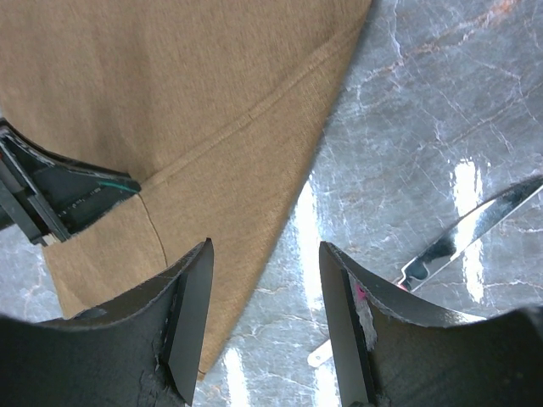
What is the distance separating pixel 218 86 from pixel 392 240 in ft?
0.637

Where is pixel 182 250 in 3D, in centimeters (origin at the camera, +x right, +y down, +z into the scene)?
(-9.1, 4.9, 34.7)

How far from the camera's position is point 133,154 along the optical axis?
34.9cm

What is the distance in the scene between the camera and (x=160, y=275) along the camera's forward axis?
0.331ft

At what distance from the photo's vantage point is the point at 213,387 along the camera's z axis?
372mm

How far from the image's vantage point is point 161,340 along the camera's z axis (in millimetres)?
79

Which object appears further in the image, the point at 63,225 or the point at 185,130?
the point at 185,130

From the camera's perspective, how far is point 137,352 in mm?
64

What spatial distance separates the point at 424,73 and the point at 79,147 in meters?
0.366

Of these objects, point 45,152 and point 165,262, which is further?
point 165,262

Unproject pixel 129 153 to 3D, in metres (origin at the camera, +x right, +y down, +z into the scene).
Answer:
(-0.149, -0.055, 0.351)

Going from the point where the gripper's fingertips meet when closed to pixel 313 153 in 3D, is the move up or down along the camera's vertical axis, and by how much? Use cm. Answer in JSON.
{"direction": "up", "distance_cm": 6.2}

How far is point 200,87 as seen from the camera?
29.7 centimetres

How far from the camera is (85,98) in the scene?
36.3cm

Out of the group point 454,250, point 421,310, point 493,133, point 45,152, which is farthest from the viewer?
point 45,152

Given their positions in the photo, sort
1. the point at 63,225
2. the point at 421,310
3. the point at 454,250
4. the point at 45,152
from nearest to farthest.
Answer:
1. the point at 421,310
2. the point at 454,250
3. the point at 63,225
4. the point at 45,152

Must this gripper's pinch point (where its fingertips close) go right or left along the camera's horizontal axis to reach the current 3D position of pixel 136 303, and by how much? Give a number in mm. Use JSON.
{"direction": "left", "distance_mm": 31}

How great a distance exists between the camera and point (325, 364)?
302 millimetres

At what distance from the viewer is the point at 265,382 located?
1.107ft

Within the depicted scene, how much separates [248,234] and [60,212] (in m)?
0.163

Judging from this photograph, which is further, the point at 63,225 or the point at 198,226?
the point at 198,226

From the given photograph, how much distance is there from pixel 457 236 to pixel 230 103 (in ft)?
0.682

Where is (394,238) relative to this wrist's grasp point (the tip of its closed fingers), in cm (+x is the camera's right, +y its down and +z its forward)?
(9.7, 0.6, 10.4)

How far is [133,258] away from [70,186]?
12.6 cm

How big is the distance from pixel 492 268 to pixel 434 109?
0.384ft

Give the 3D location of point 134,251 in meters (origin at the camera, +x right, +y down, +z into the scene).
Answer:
(-0.156, 0.054, 0.380)

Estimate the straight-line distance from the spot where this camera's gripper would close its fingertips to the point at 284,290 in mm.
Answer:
167
